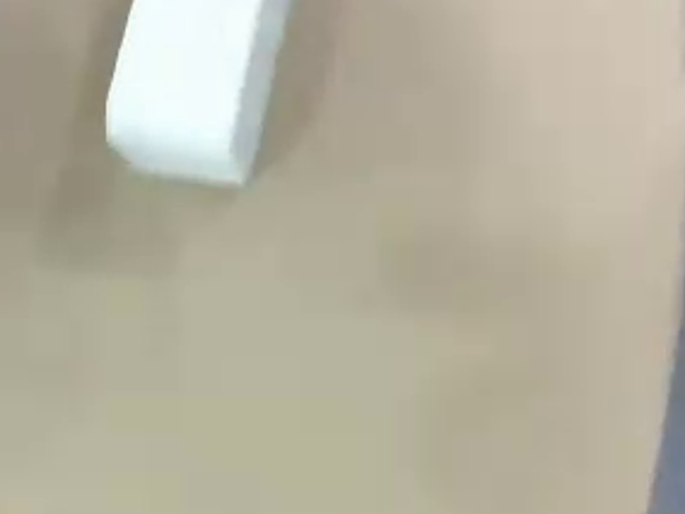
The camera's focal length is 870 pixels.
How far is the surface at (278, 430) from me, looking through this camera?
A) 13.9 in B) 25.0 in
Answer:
A
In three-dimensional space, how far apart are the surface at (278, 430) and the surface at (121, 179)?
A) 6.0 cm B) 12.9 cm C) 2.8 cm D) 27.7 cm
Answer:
B
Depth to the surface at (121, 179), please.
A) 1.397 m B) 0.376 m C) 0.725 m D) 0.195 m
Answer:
B
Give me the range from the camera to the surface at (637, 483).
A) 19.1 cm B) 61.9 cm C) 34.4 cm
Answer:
C
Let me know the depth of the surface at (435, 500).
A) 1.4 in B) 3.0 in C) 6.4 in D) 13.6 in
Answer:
D
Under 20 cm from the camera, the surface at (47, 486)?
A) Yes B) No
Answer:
B
